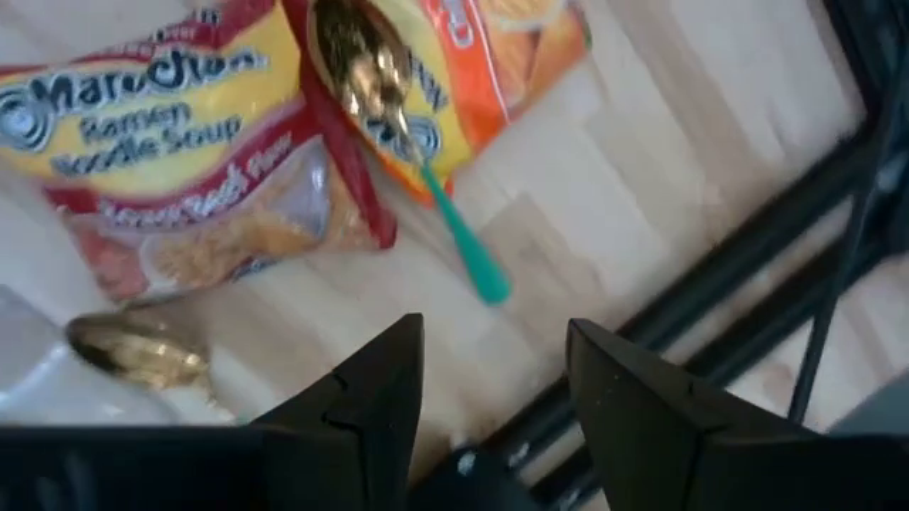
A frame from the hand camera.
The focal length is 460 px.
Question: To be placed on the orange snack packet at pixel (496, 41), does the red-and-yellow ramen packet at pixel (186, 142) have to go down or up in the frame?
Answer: up

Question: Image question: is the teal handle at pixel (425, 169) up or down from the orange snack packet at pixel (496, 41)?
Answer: down

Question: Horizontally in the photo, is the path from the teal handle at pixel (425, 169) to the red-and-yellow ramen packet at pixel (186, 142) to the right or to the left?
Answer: left

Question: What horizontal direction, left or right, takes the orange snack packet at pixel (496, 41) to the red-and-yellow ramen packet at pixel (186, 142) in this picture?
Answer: left

